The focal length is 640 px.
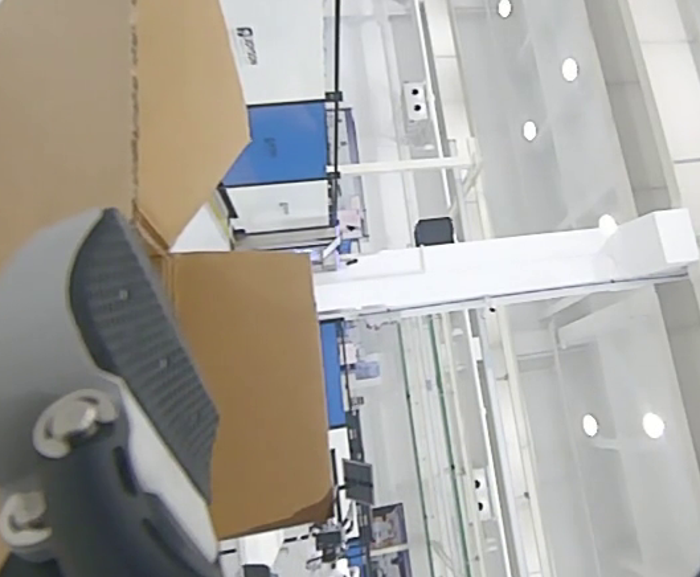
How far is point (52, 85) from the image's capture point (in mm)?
203

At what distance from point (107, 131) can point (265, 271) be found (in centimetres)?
38.9

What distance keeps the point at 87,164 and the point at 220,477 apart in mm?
389

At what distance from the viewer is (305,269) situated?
564 mm

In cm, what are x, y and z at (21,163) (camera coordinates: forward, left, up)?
(21.0, 10.3, 3.9)

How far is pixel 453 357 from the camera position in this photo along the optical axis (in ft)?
22.366

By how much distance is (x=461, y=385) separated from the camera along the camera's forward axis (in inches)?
266.15

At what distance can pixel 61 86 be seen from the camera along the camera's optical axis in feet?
0.645

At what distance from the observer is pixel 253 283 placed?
0.553m

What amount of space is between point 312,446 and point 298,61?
3788 mm

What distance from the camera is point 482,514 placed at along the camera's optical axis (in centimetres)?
658.1

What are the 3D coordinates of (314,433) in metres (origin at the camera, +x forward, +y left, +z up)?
(0.539, 0.028, -0.118)

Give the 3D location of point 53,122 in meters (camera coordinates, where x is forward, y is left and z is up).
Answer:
(0.196, 0.088, 0.049)

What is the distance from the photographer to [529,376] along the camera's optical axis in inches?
258.74

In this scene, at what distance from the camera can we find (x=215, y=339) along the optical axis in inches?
21.28
